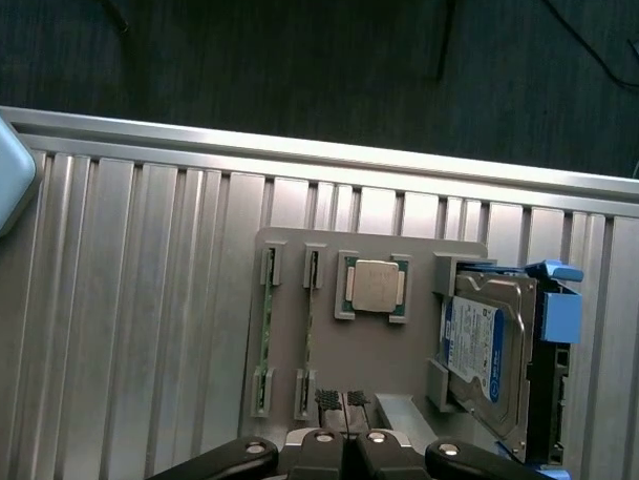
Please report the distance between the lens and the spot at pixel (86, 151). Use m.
0.369 m or so.
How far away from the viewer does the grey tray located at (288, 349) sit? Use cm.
36.2 cm.
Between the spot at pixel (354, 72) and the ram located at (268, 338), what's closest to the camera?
The ram located at (268, 338) is closer to the camera.
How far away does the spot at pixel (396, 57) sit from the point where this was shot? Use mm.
That's 1259 mm.
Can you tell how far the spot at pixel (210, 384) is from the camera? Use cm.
Looks like 36.4 cm.
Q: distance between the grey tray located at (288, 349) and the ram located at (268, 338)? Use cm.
Just about 2.0 cm.
